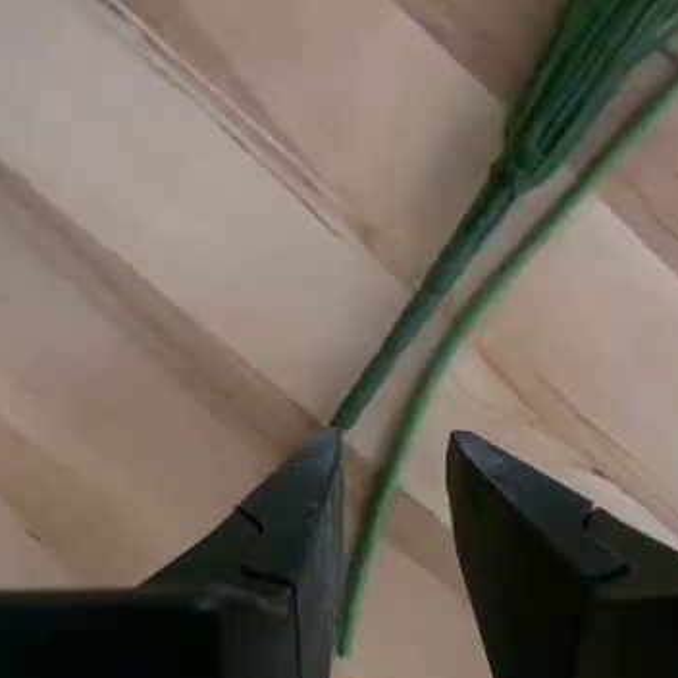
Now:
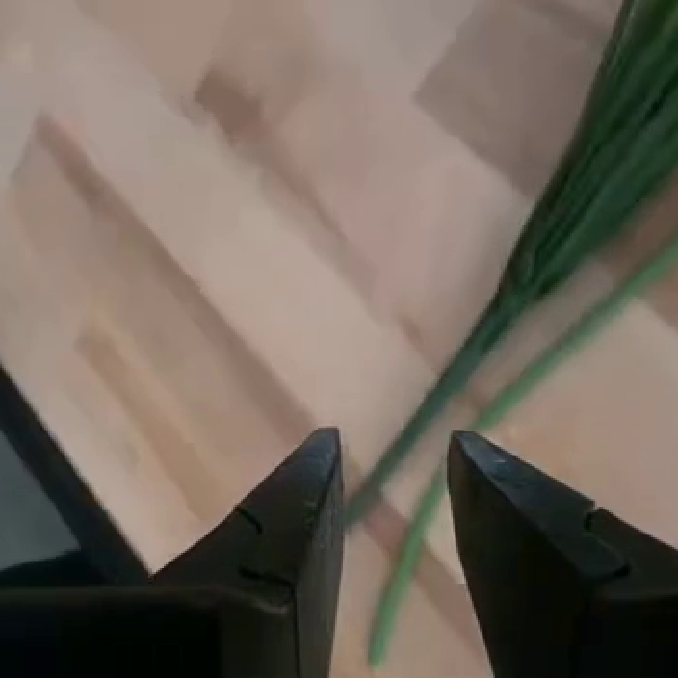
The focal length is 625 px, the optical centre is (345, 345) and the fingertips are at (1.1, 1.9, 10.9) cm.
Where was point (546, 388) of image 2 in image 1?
[512, 289]
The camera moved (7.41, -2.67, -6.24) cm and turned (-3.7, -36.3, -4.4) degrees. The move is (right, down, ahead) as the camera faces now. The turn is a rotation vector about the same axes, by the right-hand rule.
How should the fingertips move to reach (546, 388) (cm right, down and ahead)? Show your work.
Match in image 1: (512, 289)
Lens distortion: small
Without the rotation = (512, 289) rotated by (3.7, 36.3, 4.4) degrees = (1139, 246)
Disparity in x = 1139 − 546 = 593 px
Pixels from centre = 1139 − 345 = 794 px
Depth = (focal length × move right − pixels from centre × move ahead) / disparity = (625 × 7.41 − 794 × (-6.24)) / 593 = (4631.25 − (-4954.56)) / 593 = 9585.81 / 593 = 16.2 cm
Right of the camera = (x − centre x) × depth / focal length = (546 − 345) × 16.2 / 625 = 5.2 cm
Down from the camera = (y − centre y) × depth / focal length = (388 − 345) × 16.2 / 625 = 1.1 cm
From the fingertips = (right, down, depth) − fingertips = (5.2, 1.1, 16.2) − (1.1, 1.9, 10.9) = (4.1, -0.8, 5.3) cm
Between the fingers? no
